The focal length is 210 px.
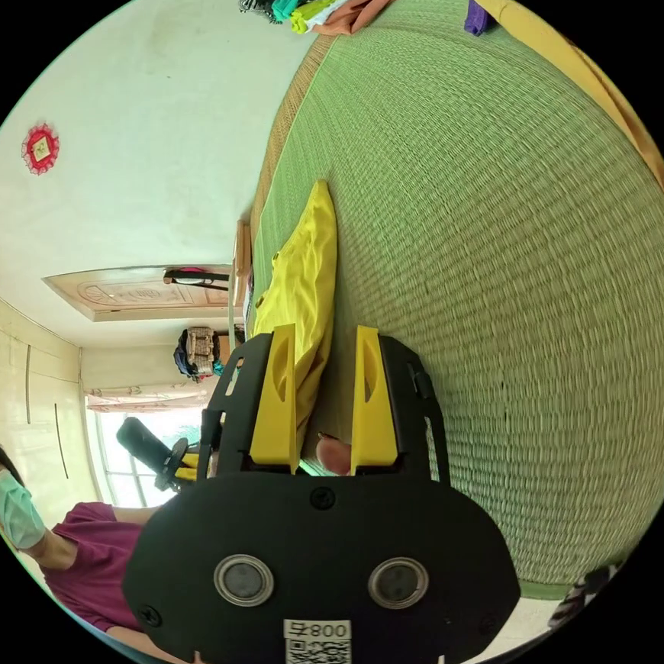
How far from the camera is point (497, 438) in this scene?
0.085 metres

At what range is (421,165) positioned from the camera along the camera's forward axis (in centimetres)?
12.3

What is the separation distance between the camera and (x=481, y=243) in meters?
0.096

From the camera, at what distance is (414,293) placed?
0.479ft

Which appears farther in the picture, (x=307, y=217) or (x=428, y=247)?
(x=307, y=217)

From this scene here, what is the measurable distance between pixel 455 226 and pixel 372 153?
0.439ft

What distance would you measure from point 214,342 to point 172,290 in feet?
3.200

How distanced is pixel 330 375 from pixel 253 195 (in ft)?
3.329

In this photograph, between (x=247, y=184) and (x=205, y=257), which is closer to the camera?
(x=247, y=184)

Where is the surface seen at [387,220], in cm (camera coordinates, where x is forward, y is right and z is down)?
(16.6, 4.9, -9.5)

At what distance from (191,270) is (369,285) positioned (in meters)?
1.552

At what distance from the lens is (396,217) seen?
157 mm

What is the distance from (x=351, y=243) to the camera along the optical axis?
0.719 feet

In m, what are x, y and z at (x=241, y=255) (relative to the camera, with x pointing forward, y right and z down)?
(0.907, -0.423, -0.363)

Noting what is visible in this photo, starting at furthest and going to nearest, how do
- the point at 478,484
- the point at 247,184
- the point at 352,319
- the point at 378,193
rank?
the point at 247,184, the point at 352,319, the point at 378,193, the point at 478,484

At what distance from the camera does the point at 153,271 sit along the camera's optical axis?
46.18 inches

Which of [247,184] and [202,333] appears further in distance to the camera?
[202,333]

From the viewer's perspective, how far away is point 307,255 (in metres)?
0.305

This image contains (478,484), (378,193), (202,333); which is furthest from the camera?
(202,333)

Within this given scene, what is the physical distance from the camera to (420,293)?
0.140 metres

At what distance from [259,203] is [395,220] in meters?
0.805

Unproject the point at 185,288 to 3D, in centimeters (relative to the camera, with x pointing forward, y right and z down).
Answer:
(157.8, -128.2, -38.4)

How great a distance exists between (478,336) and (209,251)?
1468 mm
